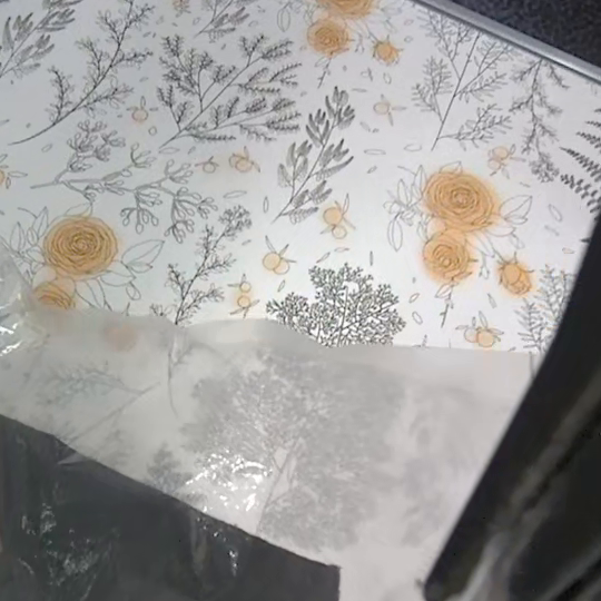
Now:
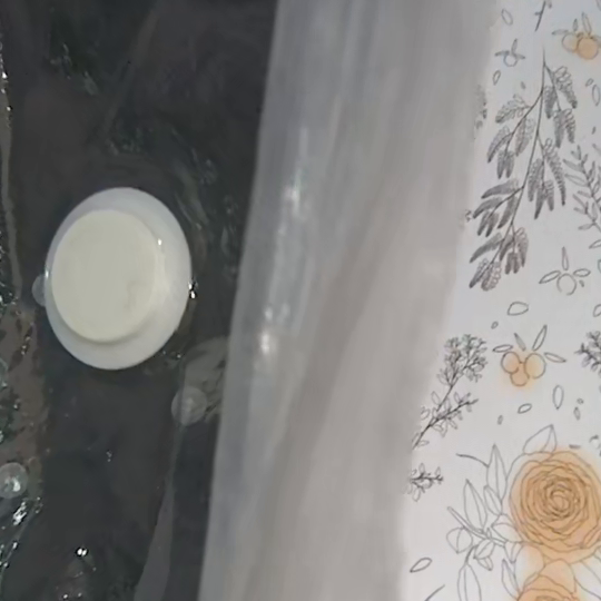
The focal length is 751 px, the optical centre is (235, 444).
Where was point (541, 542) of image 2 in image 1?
out of view
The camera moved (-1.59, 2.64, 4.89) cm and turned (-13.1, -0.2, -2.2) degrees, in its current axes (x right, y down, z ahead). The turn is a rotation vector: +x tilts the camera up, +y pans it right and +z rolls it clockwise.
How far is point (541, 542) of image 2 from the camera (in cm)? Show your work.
Same point in image 1: out of view, so can't triangulate
Depth by eye ~ 27.9 cm
